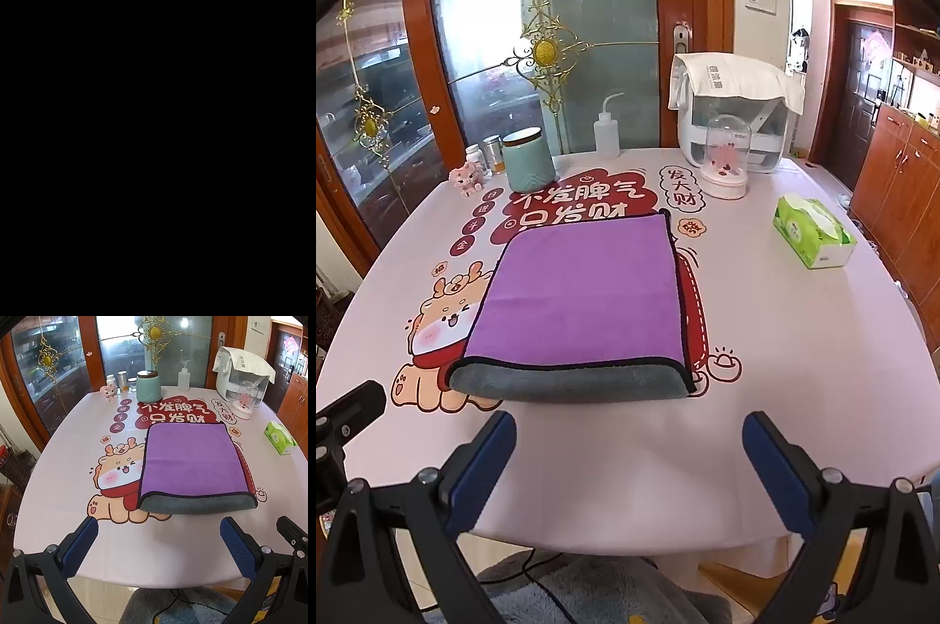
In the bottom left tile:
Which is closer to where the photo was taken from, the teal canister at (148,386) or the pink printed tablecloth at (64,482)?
The pink printed tablecloth.
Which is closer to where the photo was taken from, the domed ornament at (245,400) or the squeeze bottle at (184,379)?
The domed ornament.
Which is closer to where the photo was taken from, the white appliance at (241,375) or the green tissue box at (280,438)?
The green tissue box.
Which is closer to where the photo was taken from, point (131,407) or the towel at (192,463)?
The towel at (192,463).
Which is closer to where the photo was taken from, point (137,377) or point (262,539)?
Point (262,539).
